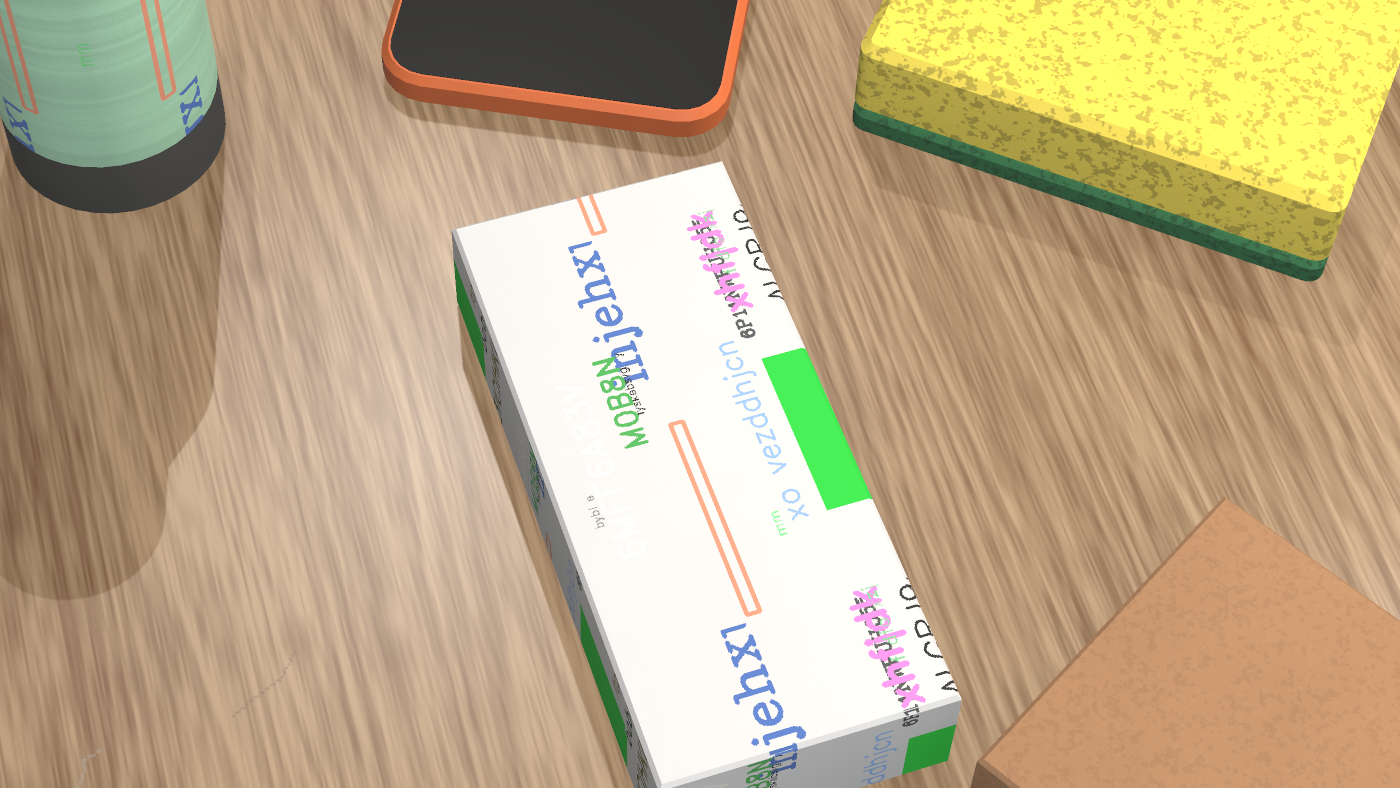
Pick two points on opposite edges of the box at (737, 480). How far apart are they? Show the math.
Actual size ≈ 5.8 cm
Opposite edges: (548, 550), (846, 441)
Size in the image = √((846 - 548)² + (550 - 441)²) = 317 px
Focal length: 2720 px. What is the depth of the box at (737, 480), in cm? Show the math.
Depth = focal length · actual size / size in the image = 2720 · 5.8 / 317 = 49.8 cm
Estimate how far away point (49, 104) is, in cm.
52.4
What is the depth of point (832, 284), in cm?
54.6
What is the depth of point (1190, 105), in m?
0.541
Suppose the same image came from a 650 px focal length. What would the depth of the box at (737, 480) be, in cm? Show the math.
Depth = focal length · actual size / size in the image = 650 · 5.8 / 317 = 11.9 cm
